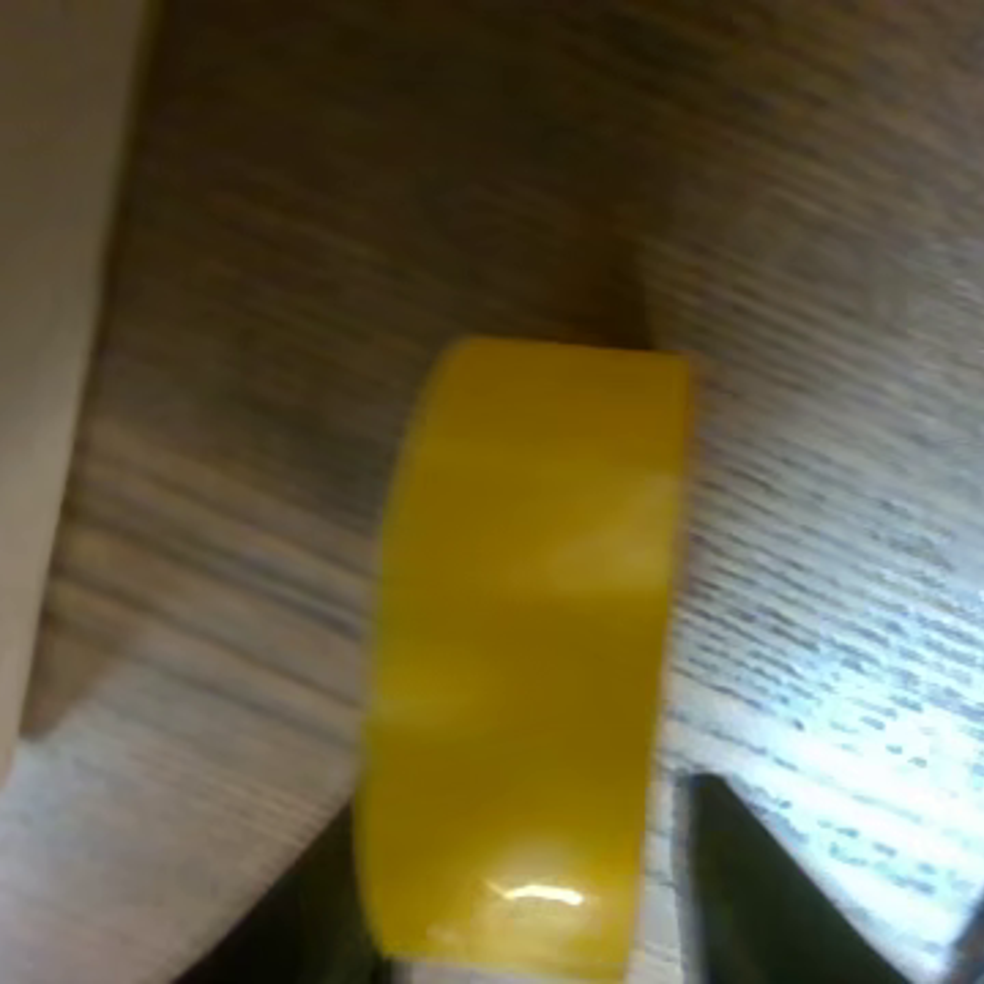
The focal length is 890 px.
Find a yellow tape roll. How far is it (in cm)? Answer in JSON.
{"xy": [531, 537], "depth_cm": 6.4}
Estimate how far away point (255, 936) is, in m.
0.060
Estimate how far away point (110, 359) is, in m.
0.108
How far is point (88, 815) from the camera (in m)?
0.148
